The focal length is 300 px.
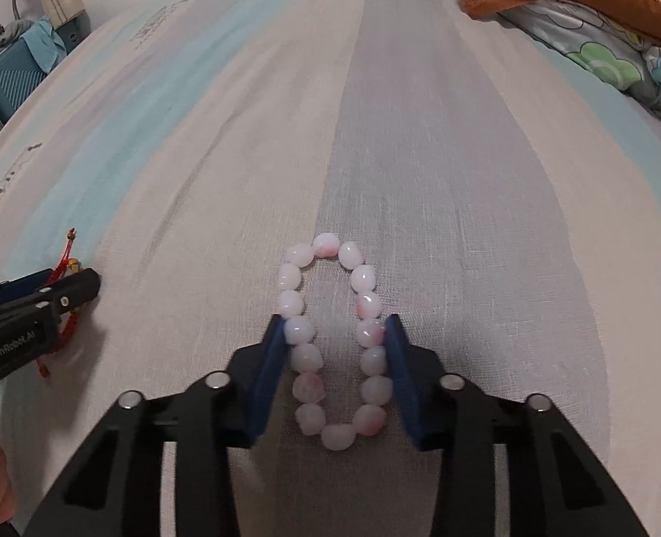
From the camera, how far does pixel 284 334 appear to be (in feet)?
0.364

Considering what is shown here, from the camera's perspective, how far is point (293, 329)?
0.379ft

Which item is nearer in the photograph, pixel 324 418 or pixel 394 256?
pixel 324 418

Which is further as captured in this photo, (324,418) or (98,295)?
(98,295)

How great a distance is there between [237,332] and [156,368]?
44mm

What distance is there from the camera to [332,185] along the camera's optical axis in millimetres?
162

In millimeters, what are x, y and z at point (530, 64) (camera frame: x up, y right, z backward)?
(258, 257, -258)

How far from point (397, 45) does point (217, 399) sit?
1.206ft

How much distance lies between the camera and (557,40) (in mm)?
286

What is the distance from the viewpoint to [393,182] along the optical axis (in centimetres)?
16.1

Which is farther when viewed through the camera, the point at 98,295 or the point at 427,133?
the point at 427,133

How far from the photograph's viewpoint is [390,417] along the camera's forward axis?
0.101 meters

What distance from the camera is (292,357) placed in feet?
0.369

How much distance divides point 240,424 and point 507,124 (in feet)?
0.831

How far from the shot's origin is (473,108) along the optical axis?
0.199m

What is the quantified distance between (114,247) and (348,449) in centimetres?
17.1

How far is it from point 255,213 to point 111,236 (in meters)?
0.103

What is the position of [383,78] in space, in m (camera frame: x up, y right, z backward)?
(0.169, 0.047, -0.229)

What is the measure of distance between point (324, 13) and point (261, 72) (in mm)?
222

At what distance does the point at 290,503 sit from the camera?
0.087 metres

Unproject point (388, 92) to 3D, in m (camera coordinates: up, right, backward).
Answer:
(0.143, 0.047, -0.214)

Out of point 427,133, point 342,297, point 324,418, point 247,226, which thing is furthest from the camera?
point 427,133

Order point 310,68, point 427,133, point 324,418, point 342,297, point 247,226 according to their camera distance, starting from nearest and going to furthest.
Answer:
point 324,418, point 342,297, point 247,226, point 427,133, point 310,68
